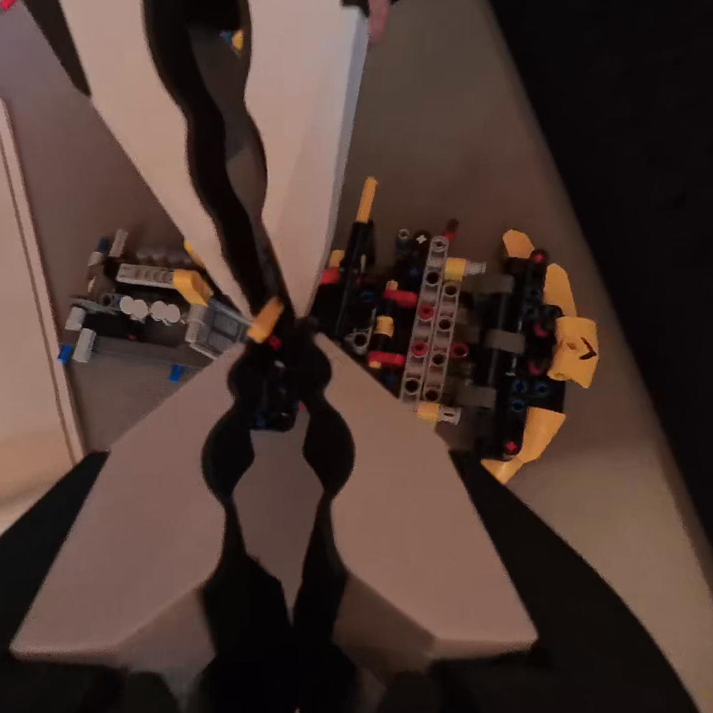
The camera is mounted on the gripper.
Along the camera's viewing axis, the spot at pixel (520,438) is 20.6 cm out.
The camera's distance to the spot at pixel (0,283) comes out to 27.4 cm.
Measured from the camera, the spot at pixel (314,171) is 11.8 cm away.
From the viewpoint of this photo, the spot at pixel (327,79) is 11.0 cm away.
